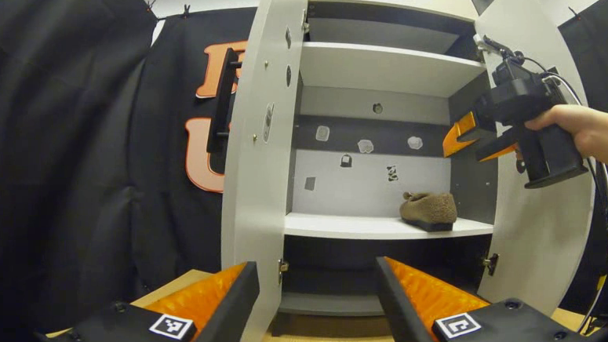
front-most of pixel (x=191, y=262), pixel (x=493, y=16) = pixel (x=493, y=16)
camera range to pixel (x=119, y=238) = 80.8 cm
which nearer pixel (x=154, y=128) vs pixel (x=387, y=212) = pixel (x=387, y=212)
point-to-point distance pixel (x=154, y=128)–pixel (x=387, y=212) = 104.1 cm
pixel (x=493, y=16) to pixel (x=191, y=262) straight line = 154.3 cm
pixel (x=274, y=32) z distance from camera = 35.9 cm
